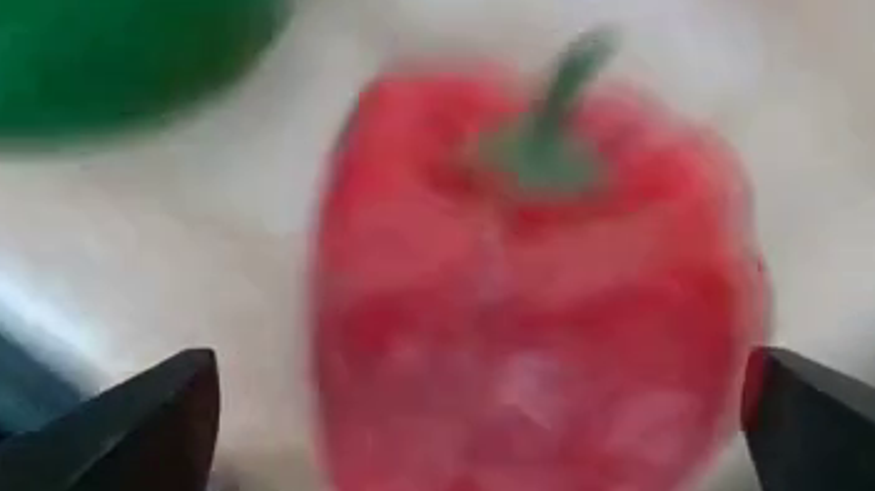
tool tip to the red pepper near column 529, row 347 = 8 mm
